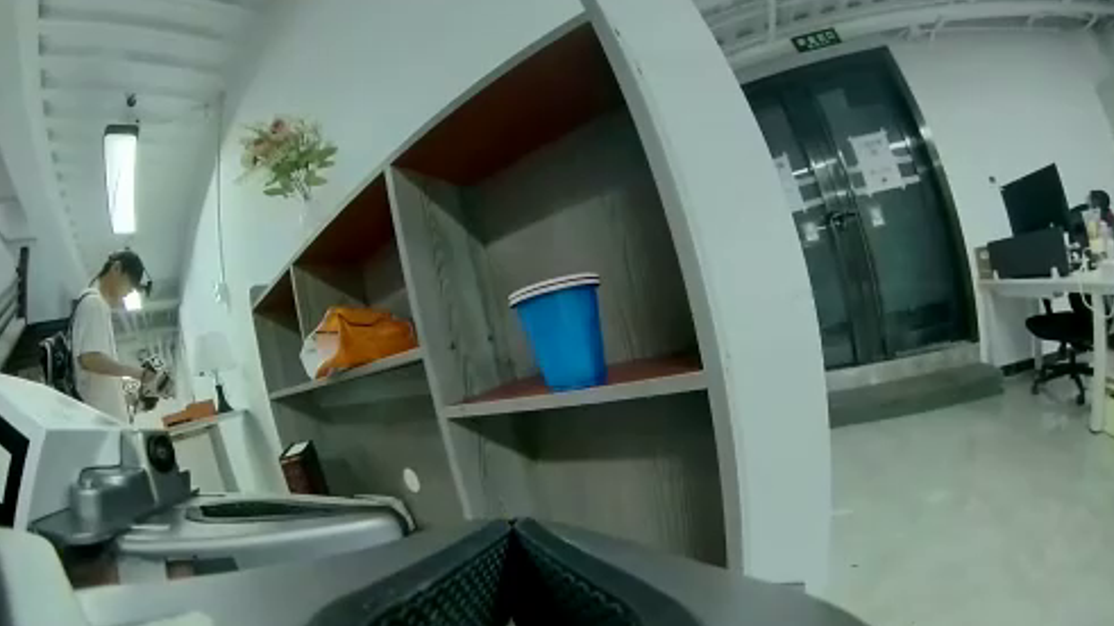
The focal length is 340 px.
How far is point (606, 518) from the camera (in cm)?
39.3
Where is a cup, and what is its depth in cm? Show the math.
Position in the image: (563, 332)
Opposite edges: (552, 280), (570, 389)
Size in the image = √((570 - 552)² + (389 - 280)²) = 110 px
Actual size ≈ 8.3 cm
Depth = focal length × actual size / size in the image = 340 × 8.3 / 110 = 25.7 cm
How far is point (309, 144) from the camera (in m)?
0.523
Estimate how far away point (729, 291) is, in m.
0.287
